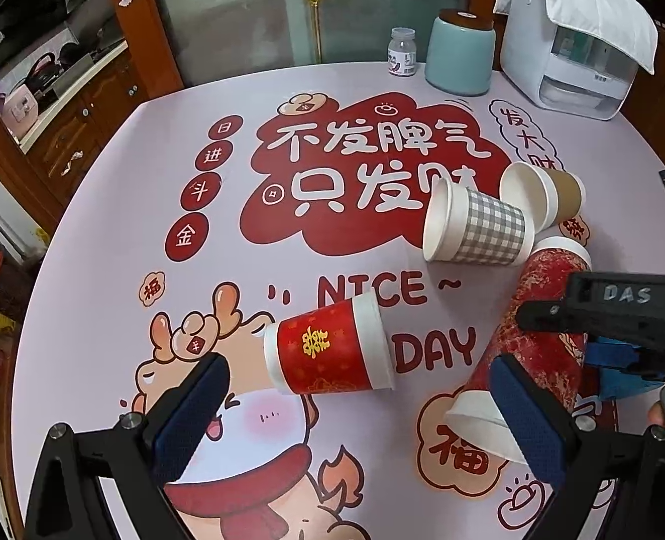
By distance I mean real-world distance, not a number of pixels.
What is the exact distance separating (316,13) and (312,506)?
2.369 feet

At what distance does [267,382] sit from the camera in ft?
0.765

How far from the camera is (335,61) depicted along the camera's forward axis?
54.7 cm

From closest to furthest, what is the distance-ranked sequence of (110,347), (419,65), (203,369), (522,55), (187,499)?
1. (203,369)
2. (187,499)
3. (110,347)
4. (522,55)
5. (419,65)

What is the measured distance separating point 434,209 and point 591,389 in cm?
22.9

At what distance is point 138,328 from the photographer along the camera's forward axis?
0.266 m

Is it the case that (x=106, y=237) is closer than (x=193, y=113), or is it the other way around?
(x=106, y=237)

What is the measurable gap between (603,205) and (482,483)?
37.7 centimetres

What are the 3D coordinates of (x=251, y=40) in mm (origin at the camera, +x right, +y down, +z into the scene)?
(-175, -467, 488)

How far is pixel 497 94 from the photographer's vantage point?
16.69 inches

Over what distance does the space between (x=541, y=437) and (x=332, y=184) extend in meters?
0.309

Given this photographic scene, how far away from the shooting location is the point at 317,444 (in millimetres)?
206

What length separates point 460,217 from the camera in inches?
8.45

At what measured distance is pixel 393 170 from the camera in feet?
1.099

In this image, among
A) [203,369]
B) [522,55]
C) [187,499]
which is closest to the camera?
[203,369]

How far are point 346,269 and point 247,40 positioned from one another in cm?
54.8

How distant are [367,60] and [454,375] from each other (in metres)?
0.621

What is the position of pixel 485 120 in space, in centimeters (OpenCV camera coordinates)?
(22.4, -22.4, 38.0)

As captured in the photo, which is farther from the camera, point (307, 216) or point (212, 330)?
point (307, 216)

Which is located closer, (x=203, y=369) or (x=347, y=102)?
(x=203, y=369)

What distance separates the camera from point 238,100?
0.459 metres

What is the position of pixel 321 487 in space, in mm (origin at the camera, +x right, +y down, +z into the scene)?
(-11, 161, 189)

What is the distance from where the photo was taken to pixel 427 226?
27.2 centimetres
